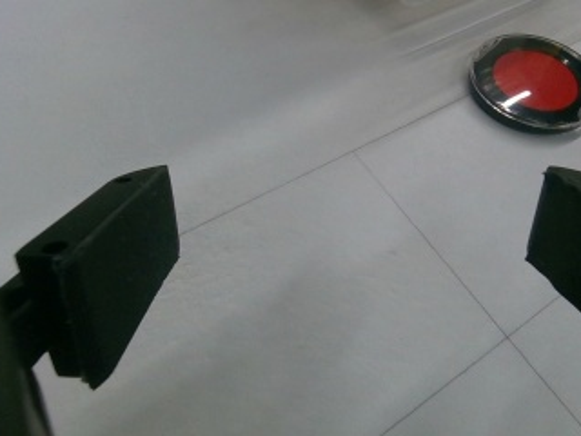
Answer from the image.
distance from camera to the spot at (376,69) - 191 mm
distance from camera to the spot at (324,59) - 196 mm
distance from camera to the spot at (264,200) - 156 mm
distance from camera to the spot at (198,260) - 145 mm
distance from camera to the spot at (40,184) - 164 mm
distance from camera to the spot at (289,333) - 130 mm
